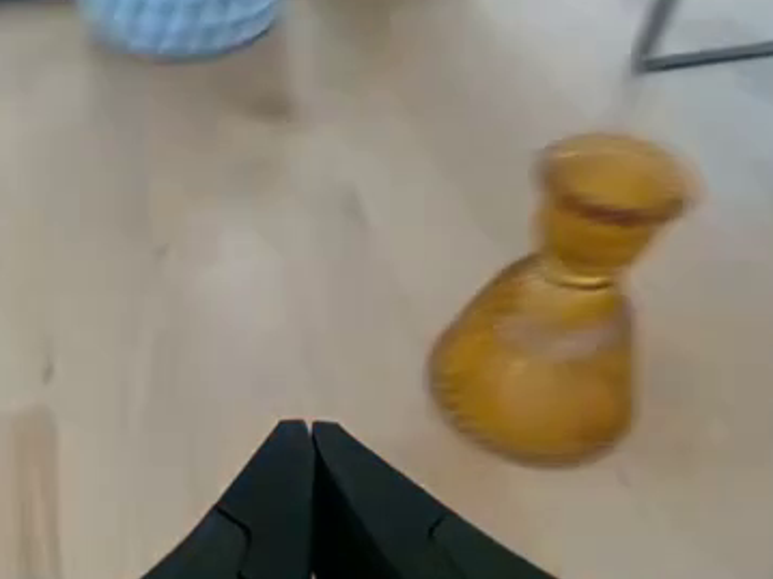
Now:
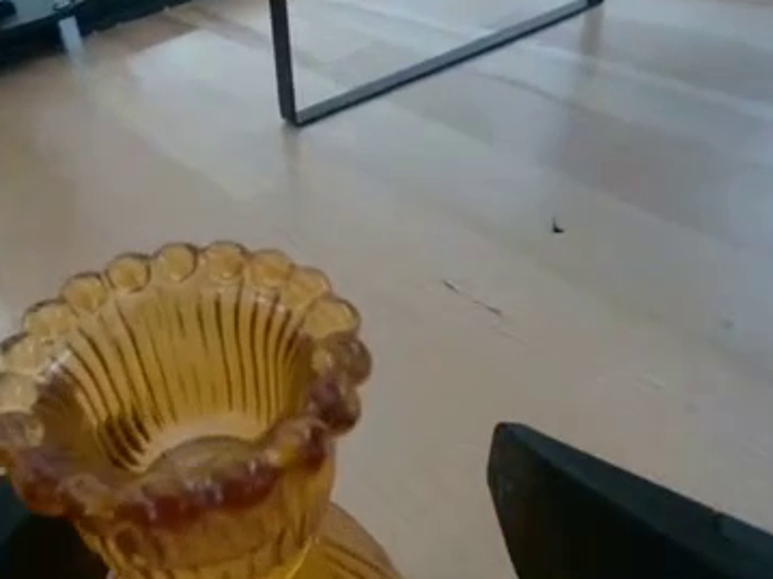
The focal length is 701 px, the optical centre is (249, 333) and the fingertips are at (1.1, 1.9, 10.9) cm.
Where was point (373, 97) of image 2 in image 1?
[719, 62]
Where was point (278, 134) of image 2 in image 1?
[628, 71]
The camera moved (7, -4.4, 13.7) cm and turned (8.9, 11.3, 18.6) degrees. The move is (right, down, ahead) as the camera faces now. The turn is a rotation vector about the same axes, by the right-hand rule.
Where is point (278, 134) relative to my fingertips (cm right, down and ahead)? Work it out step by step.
Match in image 1: (628, 71)
Lens distortion: small
With the camera's turn undone = (628, 71) rotated by (-8.9, -11.3, -18.6) degrees = (380, 129)
Shift in x = 380 − 278 = 102 px
Pixels from centre = 380 − 249 = 131 px
Depth = (focal length × move right − pixels from centre × move ahead) ÷ shift = (701 × 7 − 131 × 13.7) ÷ 102 = (4907 − 1794.7) ÷ 102 = 3112.3 ÷ 102 = 30.5 cm
Right of the camera = (x − centre x) × depth ÷ focal length = (278 − 249) × 30.5 ÷ 701 = 1.3 cm
Down from the camera = (y − centre y) × depth ÷ focal length = (134 − 333) × 30.5 ÷ 701 = -8.7 cm
Offset = (right, down, depth) − fingertips = (1.3, -8.7, 30.5) − (1.1, 1.9, 10.9) = (0.2, -10.6, 19.6) cm
Between the fingers? no
